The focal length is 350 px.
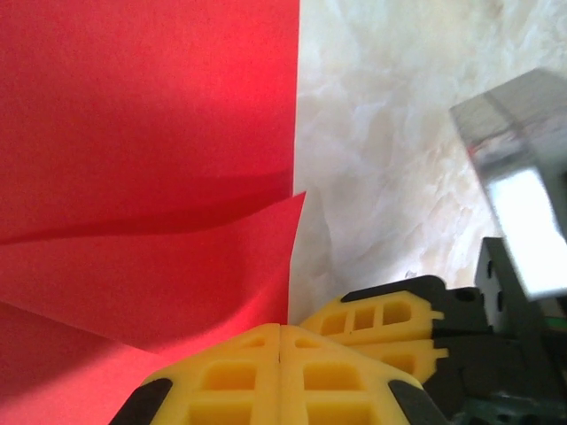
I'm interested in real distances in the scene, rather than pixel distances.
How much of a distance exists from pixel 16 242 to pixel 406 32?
0.491 feet

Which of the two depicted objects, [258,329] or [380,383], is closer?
[380,383]

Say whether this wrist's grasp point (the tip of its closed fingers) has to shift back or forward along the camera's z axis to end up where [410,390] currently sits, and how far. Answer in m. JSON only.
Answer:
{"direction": "back", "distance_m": 0.033}

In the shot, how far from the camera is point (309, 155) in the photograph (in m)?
0.122

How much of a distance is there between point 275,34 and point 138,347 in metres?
0.097

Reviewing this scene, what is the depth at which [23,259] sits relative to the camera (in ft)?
0.241

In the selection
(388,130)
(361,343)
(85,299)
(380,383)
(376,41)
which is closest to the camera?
(380,383)

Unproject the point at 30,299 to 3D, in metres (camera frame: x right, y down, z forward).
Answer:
(-0.054, 0.019, 0.076)

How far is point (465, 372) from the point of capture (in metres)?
0.082

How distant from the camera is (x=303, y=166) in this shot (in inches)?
4.78

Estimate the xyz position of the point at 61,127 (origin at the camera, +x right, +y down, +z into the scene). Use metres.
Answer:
(-0.045, -0.019, 0.072)

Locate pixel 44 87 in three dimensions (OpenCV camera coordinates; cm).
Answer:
(-4.7, -2.6, 6.9)

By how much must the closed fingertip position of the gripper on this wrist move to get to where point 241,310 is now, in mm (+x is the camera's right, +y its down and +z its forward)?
(-13, -2, 24)

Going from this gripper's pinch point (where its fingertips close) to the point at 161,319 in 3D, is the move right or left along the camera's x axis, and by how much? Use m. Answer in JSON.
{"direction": "left", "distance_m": 0.034}

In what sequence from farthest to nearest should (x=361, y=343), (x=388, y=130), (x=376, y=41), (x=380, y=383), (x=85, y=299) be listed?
(x=388, y=130), (x=376, y=41), (x=361, y=343), (x=85, y=299), (x=380, y=383)

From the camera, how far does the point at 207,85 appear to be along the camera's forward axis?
91mm

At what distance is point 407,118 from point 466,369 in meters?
0.111

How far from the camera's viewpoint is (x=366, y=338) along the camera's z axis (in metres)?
0.106

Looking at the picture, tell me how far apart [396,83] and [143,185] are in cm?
11.2

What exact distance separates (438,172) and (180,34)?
0.155 m

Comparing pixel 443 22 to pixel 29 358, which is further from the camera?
pixel 443 22

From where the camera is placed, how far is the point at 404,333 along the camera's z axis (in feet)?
0.329

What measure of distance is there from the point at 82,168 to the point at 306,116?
0.229 feet

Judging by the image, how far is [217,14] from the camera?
88 mm

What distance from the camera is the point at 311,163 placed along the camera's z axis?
0.124 m

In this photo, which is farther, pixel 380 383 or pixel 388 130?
pixel 388 130

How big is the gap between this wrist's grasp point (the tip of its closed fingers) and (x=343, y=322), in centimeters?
3.7
